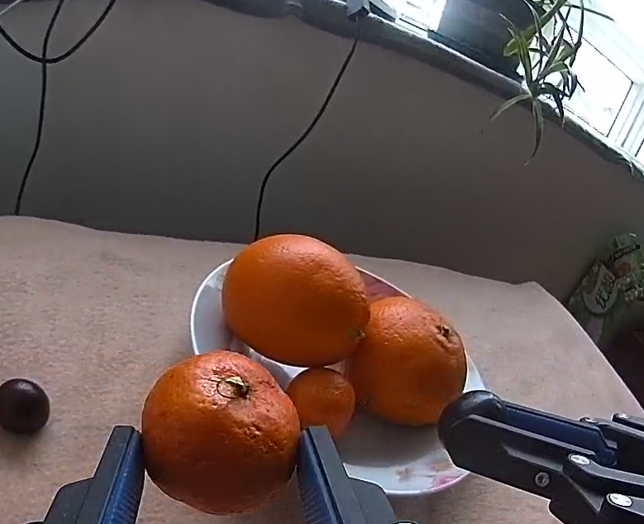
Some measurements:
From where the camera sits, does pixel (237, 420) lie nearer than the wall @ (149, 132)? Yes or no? Yes
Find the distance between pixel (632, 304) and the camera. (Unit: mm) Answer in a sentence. It's about 803 millimeters away.
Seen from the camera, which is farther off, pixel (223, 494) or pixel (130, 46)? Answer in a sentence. I think pixel (130, 46).
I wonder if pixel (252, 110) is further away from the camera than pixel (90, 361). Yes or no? Yes
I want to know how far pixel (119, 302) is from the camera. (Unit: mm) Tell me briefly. Around 273 millimeters.
